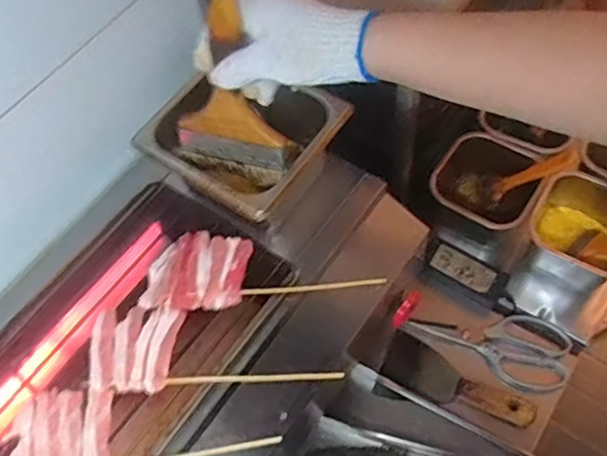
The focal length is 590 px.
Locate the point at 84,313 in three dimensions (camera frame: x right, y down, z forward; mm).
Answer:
(-260, 101, 705)

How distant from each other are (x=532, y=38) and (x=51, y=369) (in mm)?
611

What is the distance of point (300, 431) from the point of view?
735 millimetres

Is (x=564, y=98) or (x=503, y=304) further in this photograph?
(x=503, y=304)

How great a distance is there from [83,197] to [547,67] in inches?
23.39

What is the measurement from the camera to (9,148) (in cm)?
73.7

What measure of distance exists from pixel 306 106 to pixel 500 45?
0.253 m

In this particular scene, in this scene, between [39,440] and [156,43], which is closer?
[39,440]

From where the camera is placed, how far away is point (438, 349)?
2.570 ft

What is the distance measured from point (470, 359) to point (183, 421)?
394mm

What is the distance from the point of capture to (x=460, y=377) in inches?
30.11

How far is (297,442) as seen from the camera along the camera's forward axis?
0.732m

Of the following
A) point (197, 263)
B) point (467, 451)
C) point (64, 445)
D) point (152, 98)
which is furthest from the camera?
point (152, 98)

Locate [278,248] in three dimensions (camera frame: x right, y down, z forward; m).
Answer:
(-0.027, 0.021, 0.632)

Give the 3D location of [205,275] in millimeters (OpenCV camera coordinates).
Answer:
(-100, 48, 611)

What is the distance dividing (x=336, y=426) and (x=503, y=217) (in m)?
0.373

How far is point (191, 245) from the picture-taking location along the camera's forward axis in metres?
0.631

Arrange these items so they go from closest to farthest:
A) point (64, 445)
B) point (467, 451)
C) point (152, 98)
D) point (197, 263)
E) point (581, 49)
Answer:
point (581, 49), point (64, 445), point (197, 263), point (467, 451), point (152, 98)

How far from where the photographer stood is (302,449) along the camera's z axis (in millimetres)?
730

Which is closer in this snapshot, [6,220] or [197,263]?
[197,263]

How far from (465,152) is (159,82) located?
42.6 cm

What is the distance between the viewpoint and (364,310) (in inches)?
32.59

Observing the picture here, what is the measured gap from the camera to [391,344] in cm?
78.6
